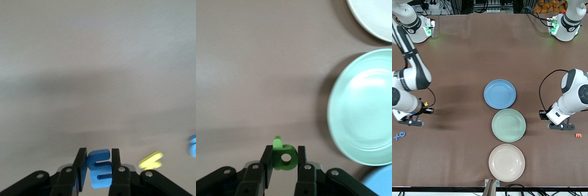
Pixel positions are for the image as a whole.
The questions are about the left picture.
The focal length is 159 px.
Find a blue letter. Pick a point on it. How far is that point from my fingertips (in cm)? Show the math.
Where the fingertips would meet: pixel (99, 156), depth ≈ 16.4 cm
Blue letter: pixel (99, 167), depth ≈ 14.6 cm
Forward = object depth - fingertip depth = 14.6 - 16.4 = -1.8 cm
Right of the fingertips ≈ 0.1 cm
Down from the fingertips ≈ 0.4 cm
Straight-line distance = √(forward² + right² + down²) = √((-1.8)² + 0.1² + 0.4²) = 1.8 cm
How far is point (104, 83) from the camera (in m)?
0.216
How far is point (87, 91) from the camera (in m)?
0.218
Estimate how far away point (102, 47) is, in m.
0.206
